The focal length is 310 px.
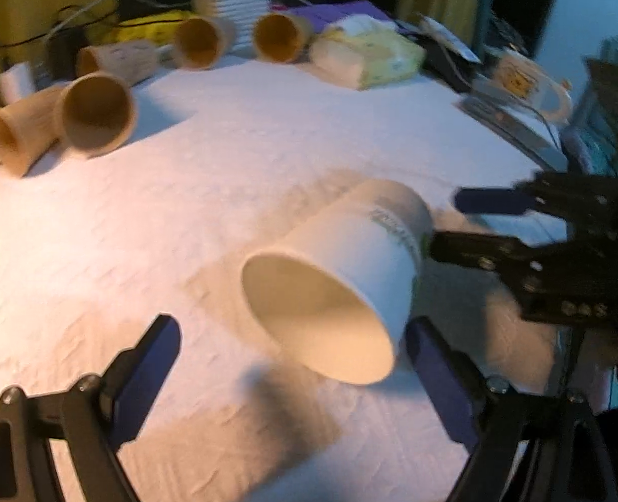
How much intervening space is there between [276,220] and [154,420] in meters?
0.136

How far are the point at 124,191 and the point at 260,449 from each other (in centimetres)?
18.9

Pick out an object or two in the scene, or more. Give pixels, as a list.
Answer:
- white paper cup [343, 284]

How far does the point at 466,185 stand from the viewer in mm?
241

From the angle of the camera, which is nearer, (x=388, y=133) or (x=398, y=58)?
(x=388, y=133)

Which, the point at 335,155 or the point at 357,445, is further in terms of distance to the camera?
the point at 335,155

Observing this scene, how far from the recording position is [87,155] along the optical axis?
20.6cm

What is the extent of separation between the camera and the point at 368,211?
120 millimetres

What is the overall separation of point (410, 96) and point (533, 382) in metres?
0.327

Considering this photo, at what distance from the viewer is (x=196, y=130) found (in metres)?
0.242

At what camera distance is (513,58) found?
0.325 m

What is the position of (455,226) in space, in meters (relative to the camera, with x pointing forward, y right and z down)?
(0.211, 0.109, -0.017)

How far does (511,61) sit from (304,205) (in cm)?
42.6

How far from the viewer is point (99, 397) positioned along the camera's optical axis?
0.064 meters

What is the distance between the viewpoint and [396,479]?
0.112 m

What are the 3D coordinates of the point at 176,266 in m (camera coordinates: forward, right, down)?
(0.164, -0.075, 0.009)

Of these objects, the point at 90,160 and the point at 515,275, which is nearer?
the point at 515,275

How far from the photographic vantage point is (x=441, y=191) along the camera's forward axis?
0.759ft
